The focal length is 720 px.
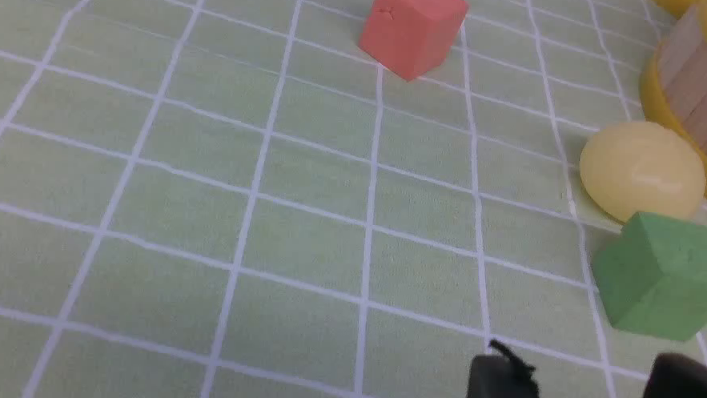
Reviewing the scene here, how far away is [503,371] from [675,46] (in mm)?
371

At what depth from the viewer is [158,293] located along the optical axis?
0.234m

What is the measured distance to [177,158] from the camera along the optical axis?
279 mm

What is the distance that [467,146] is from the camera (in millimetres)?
348

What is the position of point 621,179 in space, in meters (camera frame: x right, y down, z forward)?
(0.118, -0.008, 0.329)

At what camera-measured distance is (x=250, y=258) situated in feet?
0.843

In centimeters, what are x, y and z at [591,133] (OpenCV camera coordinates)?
(12.4, -3.4, 39.2)

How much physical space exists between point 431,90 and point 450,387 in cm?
17.3

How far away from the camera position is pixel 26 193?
0.801 ft

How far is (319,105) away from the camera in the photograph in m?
0.333

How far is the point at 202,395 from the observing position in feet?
0.701

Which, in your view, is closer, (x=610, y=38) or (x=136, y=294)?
(x=136, y=294)

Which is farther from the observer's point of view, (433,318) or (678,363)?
(433,318)

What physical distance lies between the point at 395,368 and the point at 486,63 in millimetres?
220

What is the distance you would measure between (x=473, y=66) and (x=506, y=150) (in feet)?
0.221

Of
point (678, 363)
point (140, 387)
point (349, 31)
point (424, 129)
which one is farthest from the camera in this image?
point (349, 31)

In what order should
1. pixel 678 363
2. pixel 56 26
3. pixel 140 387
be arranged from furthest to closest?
pixel 56 26, pixel 140 387, pixel 678 363

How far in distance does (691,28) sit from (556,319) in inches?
8.47

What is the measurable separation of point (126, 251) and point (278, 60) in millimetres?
142

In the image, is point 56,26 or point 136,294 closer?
point 136,294

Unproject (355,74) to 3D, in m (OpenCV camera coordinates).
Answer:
(0.001, -0.062, 0.360)

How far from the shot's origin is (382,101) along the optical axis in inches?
13.83

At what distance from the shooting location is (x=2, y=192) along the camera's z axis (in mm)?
241
